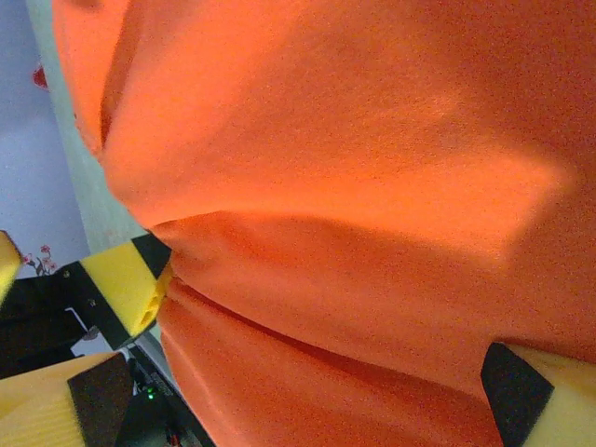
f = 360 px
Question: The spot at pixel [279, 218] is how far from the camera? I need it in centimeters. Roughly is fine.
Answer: 13 cm

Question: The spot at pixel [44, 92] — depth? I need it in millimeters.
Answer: 516 mm

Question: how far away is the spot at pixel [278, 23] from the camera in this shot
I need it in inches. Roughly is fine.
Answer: 4 in

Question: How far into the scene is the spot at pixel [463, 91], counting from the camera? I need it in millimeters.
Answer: 81 mm

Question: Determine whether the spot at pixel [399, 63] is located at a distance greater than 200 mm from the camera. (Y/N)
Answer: N

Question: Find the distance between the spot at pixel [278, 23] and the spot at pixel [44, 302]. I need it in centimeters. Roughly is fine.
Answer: 20 cm

